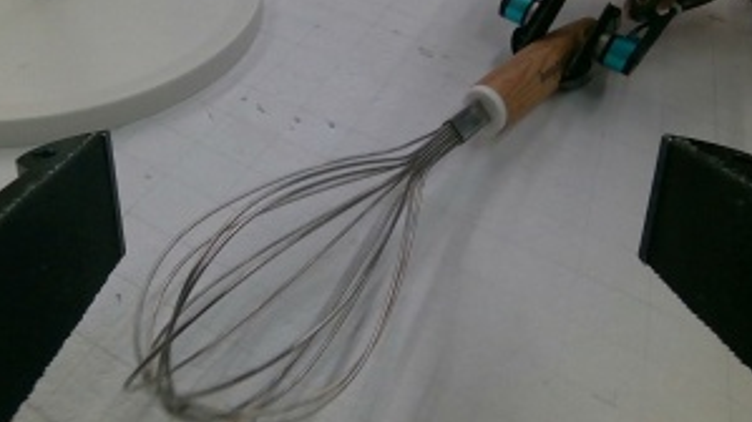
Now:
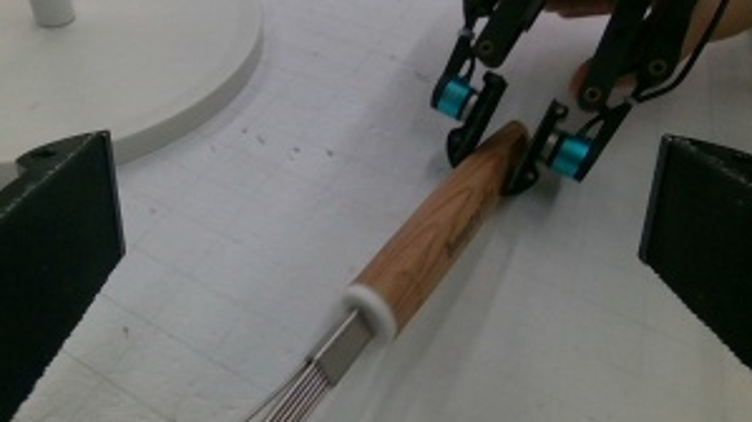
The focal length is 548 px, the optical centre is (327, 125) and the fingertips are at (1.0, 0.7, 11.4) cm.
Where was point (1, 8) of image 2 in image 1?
out of view
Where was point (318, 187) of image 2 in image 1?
[319, 158]
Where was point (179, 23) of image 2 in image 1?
out of view
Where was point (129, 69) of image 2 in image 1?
[124, 32]
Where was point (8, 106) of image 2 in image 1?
out of view
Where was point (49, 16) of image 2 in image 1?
out of view
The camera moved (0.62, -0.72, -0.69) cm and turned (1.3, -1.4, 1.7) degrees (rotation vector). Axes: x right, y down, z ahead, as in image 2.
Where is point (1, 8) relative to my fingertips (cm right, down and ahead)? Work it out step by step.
Match in image 1: out of view, so can't triangulate
Depth: about 28.3 cm
Right of the camera: about -17.0 cm
Down from the camera: about -6.1 cm
From the fingertips = (right, down, depth) - fingertips = (-17.0, -6.1, 28.3) - (1.0, 0.7, 11.4) = (-18.0, -6.8, 16.9) cm
Would closing now pinch that exact spot? no
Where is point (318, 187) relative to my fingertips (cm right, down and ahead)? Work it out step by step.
Match in image 1: (319, 158)
Lens distortion: small
With the camera's turn undone = (319, 158) rotated by (-1.3, 1.4, -1.7) degrees = (334, 171)
Parallax in x = 334 - 318 = 16 px
Pixels from centre = 334 - 327 = 7 px
Depth = (focal length * move right - pixels from centre * move ahead) / parallax = (548 * 0.62 - 7 * (-0.69)) / 16 = (339.76 - (-4.83)) / 16 = 344.59 / 16 = 21.5 cm
Right of the camera = (x - centre x) * depth / focal length = (318 - 327) * 21.5 / 548 = -0.4 cm
Down from the camera = (y - centre y) * depth / focal length = (187 - 125) * 21.5 / 548 = 2.4 cm
From the fingertips = (right, down, depth) - fingertips = (-0.4, 2.4, 21.5) - (1.0, 0.7, 11.4) = (-1.4, 1.7, 10.1) cm
Would closing now pinch that exact spot? no
